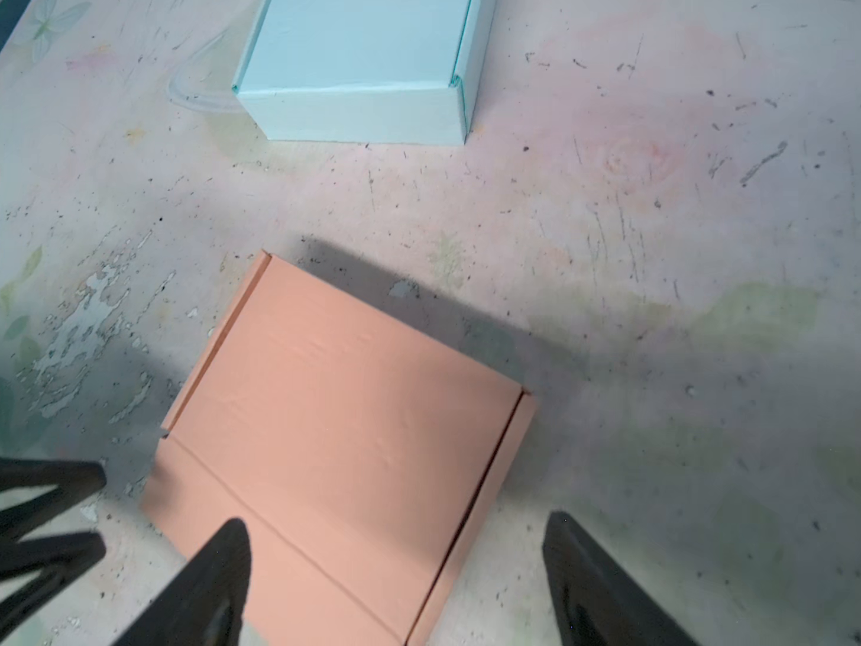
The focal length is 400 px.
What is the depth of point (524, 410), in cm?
16.0
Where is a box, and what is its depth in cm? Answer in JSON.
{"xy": [344, 435], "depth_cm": 17.6}
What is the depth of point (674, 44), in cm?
22.8
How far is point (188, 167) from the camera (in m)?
0.317
